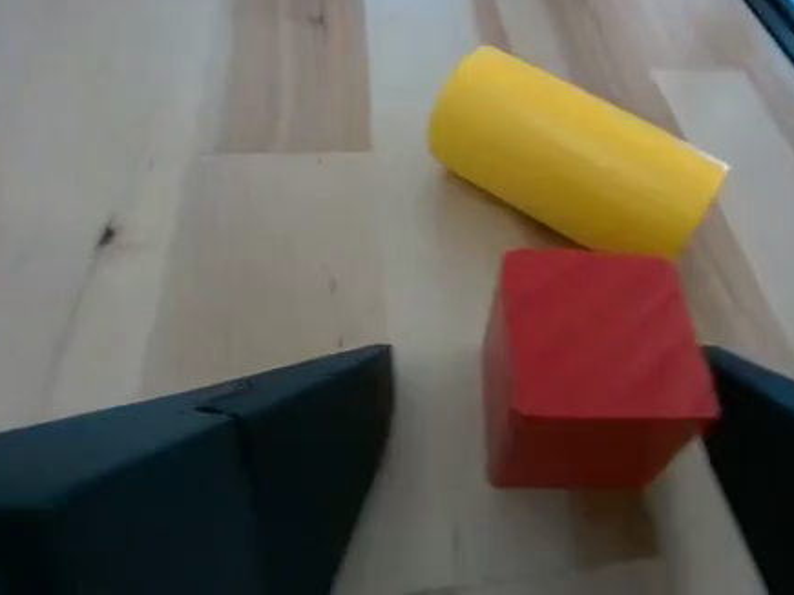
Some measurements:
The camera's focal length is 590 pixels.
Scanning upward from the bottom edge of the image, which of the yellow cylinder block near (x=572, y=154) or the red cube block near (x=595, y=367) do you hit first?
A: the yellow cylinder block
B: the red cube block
B: the red cube block
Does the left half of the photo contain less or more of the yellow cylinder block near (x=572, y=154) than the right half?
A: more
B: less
B: less
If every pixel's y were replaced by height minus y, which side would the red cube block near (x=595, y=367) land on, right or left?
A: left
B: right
B: right
